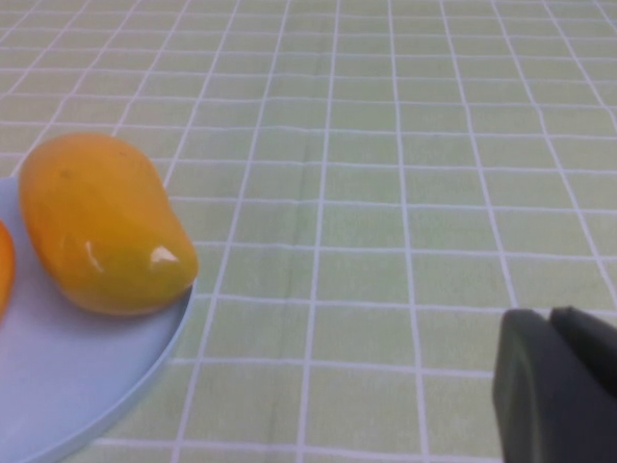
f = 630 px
**What's the distance from my viewpoint to the blue plate at [73, 385] in centimeters?**
27.6

**How far away from the viewer does the spot at pixel [400, 417] sit in centimeters?**
26.4

**Which one's nearer, the spot at pixel [479, 395] or the spot at pixel [16, 168]?**
spot at pixel [479, 395]

